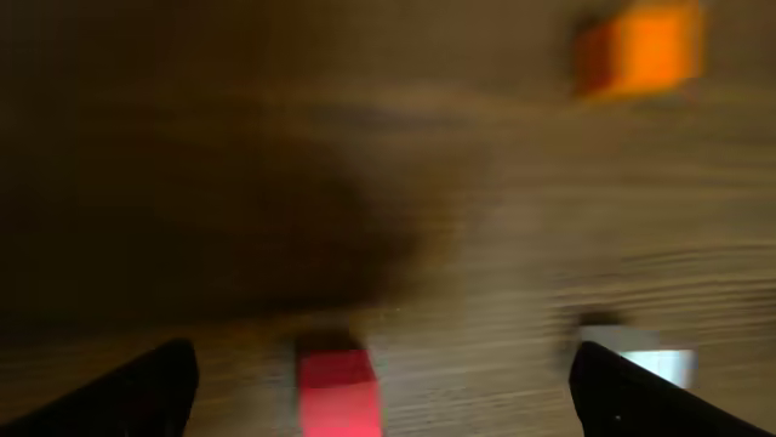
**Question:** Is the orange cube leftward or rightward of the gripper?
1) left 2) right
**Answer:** 2) right

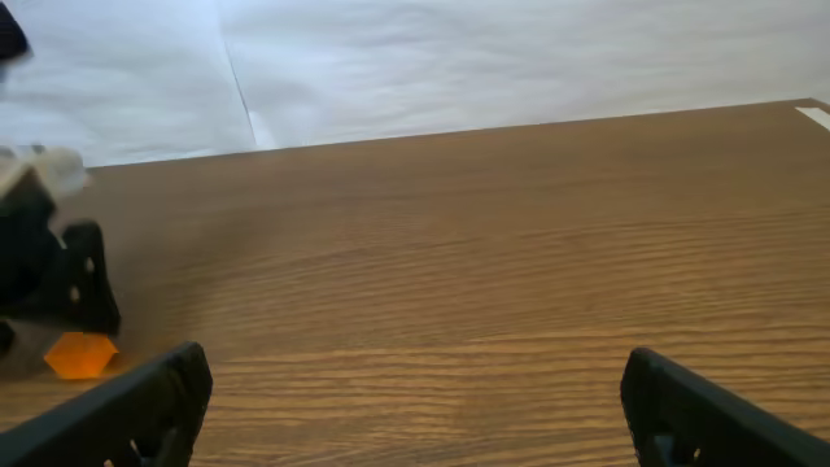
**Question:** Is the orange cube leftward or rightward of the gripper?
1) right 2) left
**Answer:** 2) left

